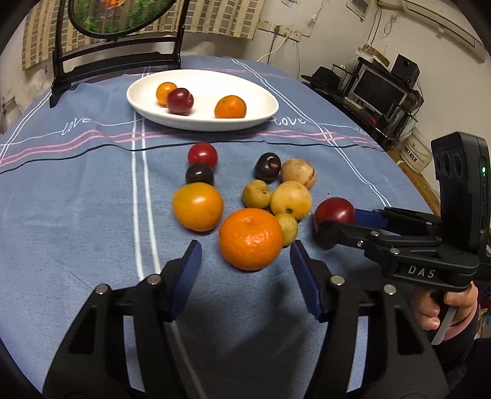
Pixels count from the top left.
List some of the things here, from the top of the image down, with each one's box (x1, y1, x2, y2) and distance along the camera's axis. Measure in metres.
1. white oval plate: [127, 69, 279, 131]; 0.332 m
2. black computer monitor: [353, 69, 405, 118]; 1.018 m
3. orange tomato: [156, 82, 177, 107]; 0.232 m
4. orange tomato: [214, 95, 247, 118]; 0.222 m
5. red cherry tomato: [188, 143, 218, 169]; 0.177 m
6. yellow round fruit: [280, 158, 316, 190]; 0.179 m
7. yellow round fruit: [242, 180, 271, 209]; 0.162 m
8. yellow round fruit: [270, 181, 312, 220]; 0.159 m
9. orange tomato: [172, 182, 223, 232]; 0.130 m
10. red cherry tomato: [314, 197, 356, 230]; 0.146 m
11. orange tomato: [219, 208, 283, 271]; 0.116 m
12. yellow round fruit: [275, 213, 298, 247]; 0.147 m

